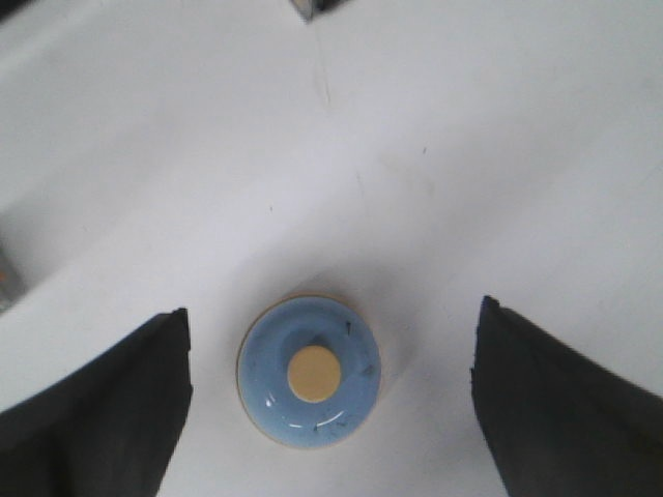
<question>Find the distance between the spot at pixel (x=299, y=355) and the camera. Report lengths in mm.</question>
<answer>189 mm</answer>
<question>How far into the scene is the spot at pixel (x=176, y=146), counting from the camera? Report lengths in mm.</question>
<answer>246 mm</answer>
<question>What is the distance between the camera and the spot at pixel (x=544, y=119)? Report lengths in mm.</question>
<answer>262 mm</answer>
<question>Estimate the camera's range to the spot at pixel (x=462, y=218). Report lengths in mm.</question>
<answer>248 mm</answer>
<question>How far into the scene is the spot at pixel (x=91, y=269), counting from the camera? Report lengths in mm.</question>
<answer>231 mm</answer>
